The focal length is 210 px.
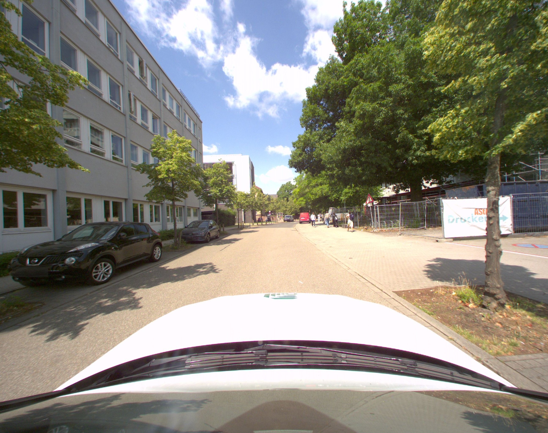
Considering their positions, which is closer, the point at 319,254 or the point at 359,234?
the point at 319,254

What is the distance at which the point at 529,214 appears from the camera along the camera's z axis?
10.2 meters

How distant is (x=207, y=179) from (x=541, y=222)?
22104 millimetres

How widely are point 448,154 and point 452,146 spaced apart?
0.43m

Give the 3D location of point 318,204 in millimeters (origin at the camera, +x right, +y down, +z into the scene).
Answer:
(8924, -2281, 44799)

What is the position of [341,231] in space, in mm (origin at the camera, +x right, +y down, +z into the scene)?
(5127, 1316, 16526)

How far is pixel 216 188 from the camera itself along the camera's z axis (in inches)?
718

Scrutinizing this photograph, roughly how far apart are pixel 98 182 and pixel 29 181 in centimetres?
351

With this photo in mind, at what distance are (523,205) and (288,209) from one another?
47512 millimetres

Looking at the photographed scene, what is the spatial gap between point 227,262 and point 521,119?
699 cm

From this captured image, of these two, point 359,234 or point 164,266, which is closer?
point 164,266

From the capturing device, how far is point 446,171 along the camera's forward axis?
54.5 feet

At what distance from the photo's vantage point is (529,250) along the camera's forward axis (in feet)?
21.7

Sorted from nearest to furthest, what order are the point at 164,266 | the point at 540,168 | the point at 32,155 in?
the point at 32,155
the point at 164,266
the point at 540,168

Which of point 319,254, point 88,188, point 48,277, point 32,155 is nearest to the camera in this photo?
point 32,155

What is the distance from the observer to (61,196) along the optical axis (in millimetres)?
9802

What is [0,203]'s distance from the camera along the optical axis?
7798 mm

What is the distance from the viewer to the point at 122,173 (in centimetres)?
1396

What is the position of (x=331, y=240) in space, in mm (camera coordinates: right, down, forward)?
(3108, 1425, 11809)

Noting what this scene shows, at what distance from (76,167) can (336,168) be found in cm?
1626

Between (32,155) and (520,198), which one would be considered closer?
(32,155)

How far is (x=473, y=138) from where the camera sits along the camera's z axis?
9.76 feet

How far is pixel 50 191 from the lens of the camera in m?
9.55
